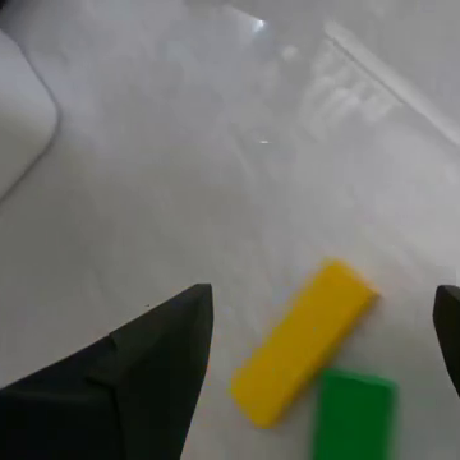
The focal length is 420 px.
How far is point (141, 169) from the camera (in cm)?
24.9
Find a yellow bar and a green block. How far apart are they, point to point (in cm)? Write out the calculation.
Yellow bar: at (306, 339), depth ≈ 17.7 cm
Green block: at (355, 409), depth ≈ 16.4 cm
Offset across the image ≈ 3.1 cm
Depth offset = 17.7 − 16.4 = 1.3 cm
Distance = √(offset across the image² + depth offset²) = √(3.1² + 1.3²) = 3.4 cm
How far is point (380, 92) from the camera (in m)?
0.205
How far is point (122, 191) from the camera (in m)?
0.251
